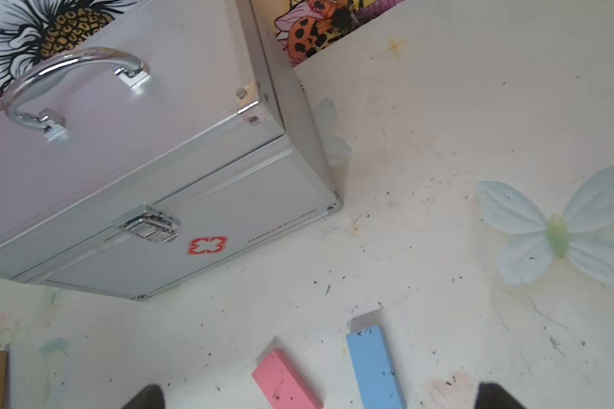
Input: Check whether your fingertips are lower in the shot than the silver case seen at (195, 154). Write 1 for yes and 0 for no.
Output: 1
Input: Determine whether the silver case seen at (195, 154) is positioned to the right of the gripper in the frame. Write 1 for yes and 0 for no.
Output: 0
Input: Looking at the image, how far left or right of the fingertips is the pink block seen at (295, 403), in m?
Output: 0.018m left
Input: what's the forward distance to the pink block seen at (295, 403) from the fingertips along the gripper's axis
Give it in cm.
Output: around 11.6cm
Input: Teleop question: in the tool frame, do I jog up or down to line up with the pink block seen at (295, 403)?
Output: down
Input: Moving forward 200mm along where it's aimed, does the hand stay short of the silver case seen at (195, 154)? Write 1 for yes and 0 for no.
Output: 0
